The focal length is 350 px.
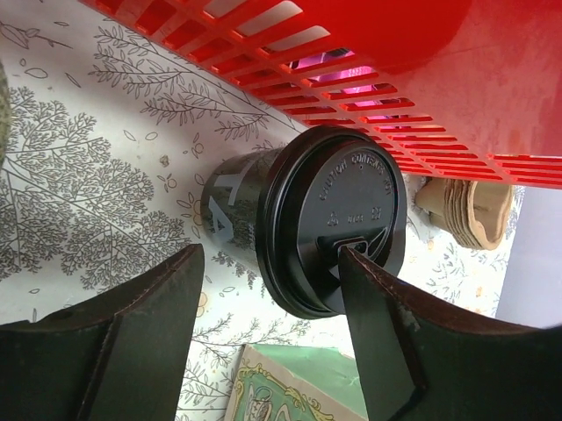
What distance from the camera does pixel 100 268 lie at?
0.186m

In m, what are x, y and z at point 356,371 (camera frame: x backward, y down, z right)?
(-0.260, 0.120, 0.062)

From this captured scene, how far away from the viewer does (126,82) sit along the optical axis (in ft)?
0.616

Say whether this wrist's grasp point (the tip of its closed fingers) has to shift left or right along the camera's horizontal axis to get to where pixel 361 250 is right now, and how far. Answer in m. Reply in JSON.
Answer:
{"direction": "right", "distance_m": 0.041}

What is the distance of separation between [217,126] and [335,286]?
13.2 centimetres

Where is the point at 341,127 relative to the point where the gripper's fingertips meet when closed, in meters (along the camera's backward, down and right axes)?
(0.000, -0.055, 0.030)

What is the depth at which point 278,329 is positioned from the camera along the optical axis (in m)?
0.268

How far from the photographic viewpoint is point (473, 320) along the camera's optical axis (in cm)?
7.3

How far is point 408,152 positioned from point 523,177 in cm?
7.6

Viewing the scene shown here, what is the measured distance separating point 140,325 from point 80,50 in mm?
157

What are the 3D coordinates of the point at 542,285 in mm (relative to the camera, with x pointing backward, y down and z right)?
(-558, 118, 439)

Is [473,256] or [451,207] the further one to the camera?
[473,256]

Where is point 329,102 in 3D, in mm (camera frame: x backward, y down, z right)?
(-202, -66, 33)

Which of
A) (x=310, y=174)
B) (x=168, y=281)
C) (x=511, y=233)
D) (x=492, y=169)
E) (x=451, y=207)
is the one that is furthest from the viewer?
(x=511, y=233)

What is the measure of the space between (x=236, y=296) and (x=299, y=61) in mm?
156

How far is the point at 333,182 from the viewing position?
0.142 metres

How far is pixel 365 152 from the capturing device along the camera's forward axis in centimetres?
15.2

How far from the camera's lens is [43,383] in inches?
2.08

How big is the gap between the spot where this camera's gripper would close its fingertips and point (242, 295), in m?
0.105

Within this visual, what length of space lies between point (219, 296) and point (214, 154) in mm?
95

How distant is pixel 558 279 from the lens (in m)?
0.546

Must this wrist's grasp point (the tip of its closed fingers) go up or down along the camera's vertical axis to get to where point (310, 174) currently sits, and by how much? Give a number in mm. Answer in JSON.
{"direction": "up", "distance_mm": 34}

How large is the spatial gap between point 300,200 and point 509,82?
9.0 centimetres

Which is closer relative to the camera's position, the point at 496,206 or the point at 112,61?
the point at 112,61

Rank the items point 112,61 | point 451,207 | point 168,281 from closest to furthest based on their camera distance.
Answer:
1. point 168,281
2. point 112,61
3. point 451,207

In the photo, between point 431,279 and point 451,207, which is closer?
point 451,207

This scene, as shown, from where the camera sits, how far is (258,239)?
0.138 m
